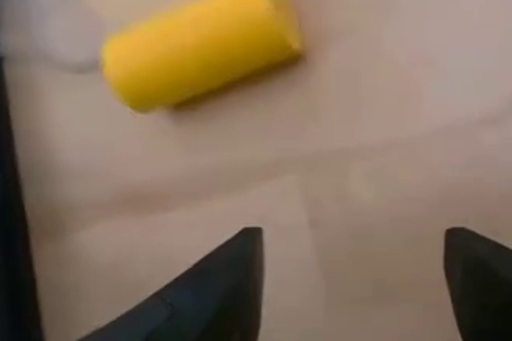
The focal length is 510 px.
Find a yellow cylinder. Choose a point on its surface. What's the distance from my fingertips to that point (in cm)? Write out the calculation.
Where the fingertips would meet: pixel (349, 254), depth ~ 11.0 cm
Yellow cylinder: pixel (204, 39), depth ~ 15.7 cm
Forward = object depth - fingertip depth = 15.7 - 11.0 = 4.7 cm
Right of the fingertips ~ -4.1 cm
Down from the fingertips ~ -5.8 cm
Distance = sqrt(forward**2 + right**2 + down**2) = sqrt(4.7**2 + (-4.1)**2 + (-5.8)**2) = 8.5 cm
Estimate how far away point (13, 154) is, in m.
0.21
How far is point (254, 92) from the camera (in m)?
0.18
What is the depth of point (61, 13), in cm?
20.5
